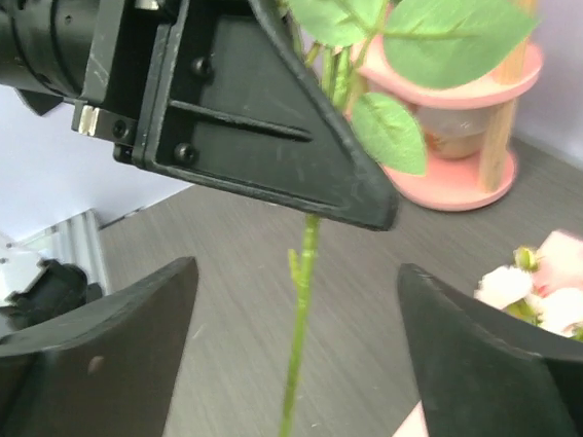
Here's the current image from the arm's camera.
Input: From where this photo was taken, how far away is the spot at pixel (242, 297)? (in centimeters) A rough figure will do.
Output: 56 centimeters.
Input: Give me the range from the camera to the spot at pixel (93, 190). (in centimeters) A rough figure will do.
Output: 78 centimeters.
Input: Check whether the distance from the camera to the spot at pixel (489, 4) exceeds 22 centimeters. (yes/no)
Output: No.
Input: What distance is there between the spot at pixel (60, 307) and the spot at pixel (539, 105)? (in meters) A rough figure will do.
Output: 0.75 meters.
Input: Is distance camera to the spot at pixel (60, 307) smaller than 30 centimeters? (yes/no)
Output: No.
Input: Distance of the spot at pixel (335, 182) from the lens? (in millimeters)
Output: 130 millimeters.
